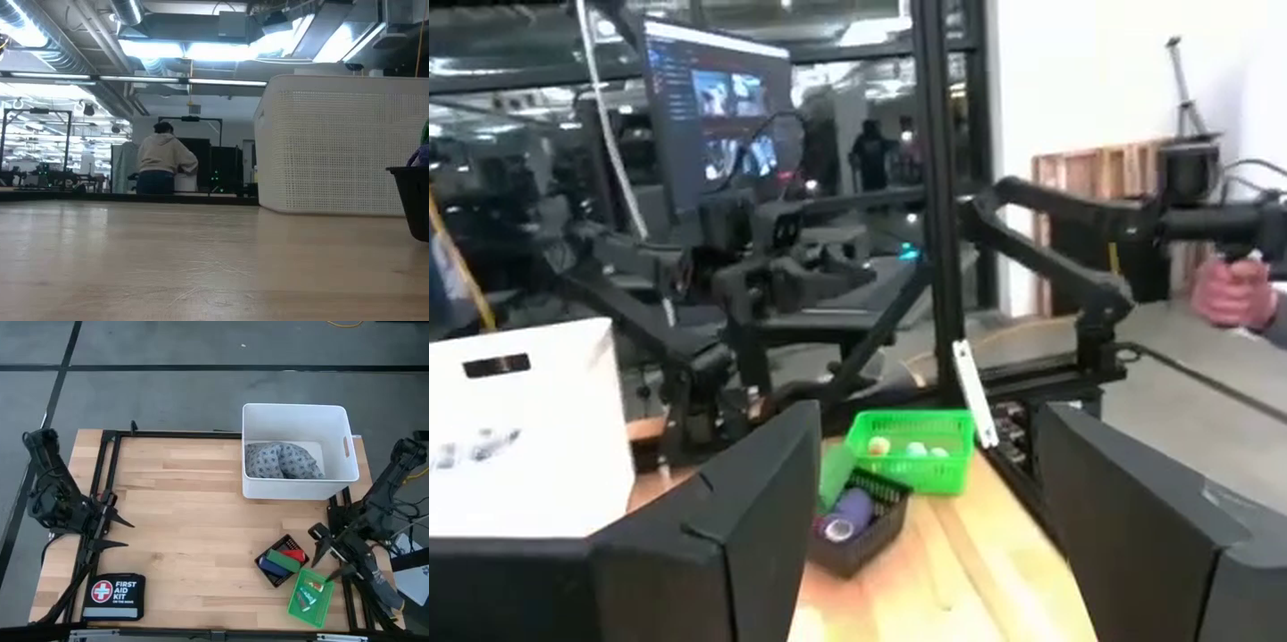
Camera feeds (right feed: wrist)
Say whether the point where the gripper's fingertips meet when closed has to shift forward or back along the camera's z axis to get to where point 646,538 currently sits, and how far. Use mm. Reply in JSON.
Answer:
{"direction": "back", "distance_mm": 50}

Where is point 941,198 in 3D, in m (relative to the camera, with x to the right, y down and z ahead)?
(0.099, -0.146, 0.688)

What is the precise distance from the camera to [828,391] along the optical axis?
0.813m

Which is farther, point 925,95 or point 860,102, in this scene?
point 860,102

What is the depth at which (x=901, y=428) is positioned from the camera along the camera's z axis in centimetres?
73.3

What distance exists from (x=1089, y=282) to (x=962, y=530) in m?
0.396

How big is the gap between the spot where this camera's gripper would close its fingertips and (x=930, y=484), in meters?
0.546

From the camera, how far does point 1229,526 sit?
61mm

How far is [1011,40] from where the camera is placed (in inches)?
107.37

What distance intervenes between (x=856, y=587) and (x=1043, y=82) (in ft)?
9.204

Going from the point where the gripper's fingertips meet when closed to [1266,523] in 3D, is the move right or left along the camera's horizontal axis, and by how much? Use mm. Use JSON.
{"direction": "right", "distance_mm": 33}

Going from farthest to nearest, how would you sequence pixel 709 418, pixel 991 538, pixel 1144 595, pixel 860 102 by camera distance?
pixel 860 102, pixel 709 418, pixel 991 538, pixel 1144 595

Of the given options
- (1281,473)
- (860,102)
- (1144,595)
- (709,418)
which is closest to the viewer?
(1144,595)

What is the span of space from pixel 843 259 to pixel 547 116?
283.4 centimetres

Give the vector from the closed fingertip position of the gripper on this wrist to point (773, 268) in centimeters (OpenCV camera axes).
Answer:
(-10.1, -7.5, 49.8)

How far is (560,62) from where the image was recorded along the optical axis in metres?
2.784

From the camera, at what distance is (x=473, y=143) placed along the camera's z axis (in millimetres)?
2804

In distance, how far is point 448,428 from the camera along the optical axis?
68.7 centimetres

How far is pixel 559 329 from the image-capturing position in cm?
69.4

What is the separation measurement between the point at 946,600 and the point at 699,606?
49.4 cm

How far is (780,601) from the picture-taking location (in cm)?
7.8

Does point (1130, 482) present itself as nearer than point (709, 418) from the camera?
Yes

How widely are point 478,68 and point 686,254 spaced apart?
280.6 cm

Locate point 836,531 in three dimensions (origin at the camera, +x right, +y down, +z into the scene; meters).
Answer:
(-0.019, 0.202, 0.550)

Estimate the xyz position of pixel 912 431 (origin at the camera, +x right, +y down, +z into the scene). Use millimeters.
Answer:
(69, 139, 728)

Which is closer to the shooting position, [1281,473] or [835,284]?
[835,284]

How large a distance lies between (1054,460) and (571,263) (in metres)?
0.814
